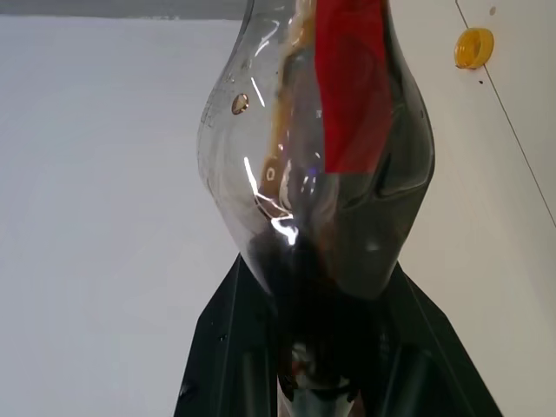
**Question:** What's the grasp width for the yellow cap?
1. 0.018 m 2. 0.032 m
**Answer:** 2

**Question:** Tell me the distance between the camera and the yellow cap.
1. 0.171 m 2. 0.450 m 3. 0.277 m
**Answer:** 3

